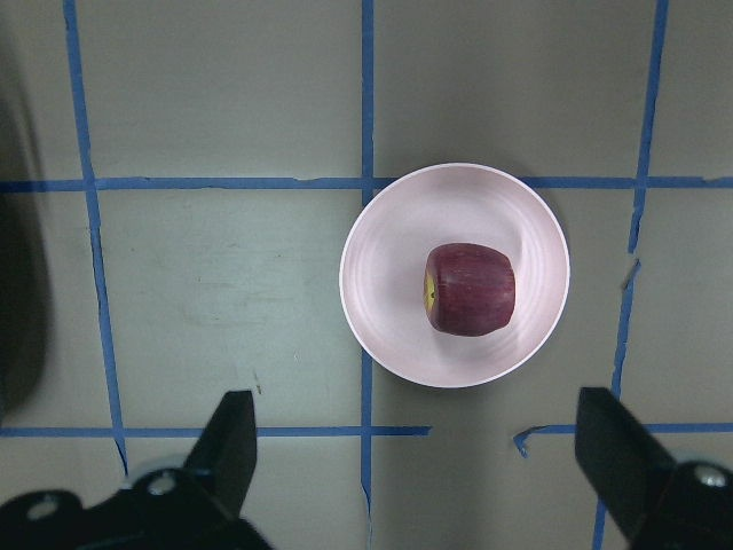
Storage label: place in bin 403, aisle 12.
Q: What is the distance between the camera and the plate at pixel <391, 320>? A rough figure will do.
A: Roughly 19 in
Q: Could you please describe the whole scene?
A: A pale pink round dish sits on a flat, greyish-beige surface marked with a grid of blue lines. A dark red, rounded object with a yellow patch on one side rests in the dish. Two dark gripper fingers are visible at the bottom corners of the view.
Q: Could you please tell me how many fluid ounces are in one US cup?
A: 8 US fluid ounces.
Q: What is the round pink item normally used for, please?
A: Serving or holding food.
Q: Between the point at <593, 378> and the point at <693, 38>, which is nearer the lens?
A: The point at <693, 38>
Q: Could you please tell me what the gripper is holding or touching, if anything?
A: Nothing.
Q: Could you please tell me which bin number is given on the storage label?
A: The label gives bin 403.
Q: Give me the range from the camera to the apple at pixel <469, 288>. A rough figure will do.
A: Roughly 16 in
